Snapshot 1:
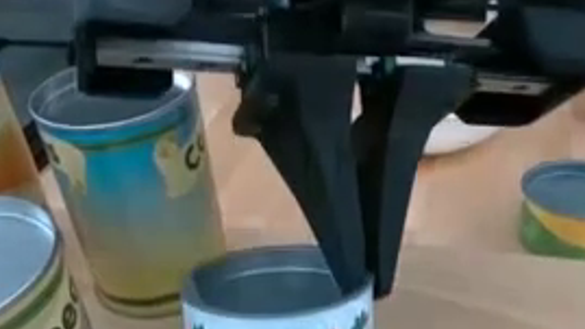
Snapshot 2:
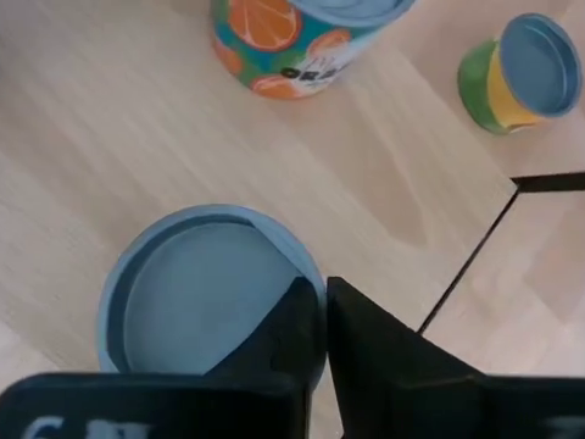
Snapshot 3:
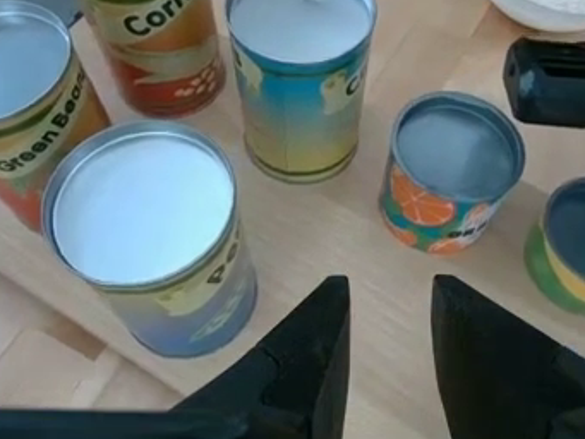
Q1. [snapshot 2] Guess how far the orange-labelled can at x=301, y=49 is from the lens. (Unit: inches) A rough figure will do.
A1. Maybe 5 in.

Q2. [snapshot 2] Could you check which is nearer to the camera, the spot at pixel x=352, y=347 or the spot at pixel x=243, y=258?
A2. It's the spot at pixel x=352, y=347.

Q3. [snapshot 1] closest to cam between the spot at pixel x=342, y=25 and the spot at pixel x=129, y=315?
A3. The spot at pixel x=342, y=25 is nearer the lens.

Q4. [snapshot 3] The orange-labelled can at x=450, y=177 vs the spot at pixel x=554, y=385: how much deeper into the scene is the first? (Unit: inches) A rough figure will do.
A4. 8 in behind.

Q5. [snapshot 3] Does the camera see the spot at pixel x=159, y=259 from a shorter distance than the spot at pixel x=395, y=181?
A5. Yes

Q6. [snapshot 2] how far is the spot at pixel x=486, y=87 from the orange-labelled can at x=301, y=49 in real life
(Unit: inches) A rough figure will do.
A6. Around 6 in, point to point.

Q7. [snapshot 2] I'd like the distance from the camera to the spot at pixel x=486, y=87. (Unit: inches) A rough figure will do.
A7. The depth is 10 in.

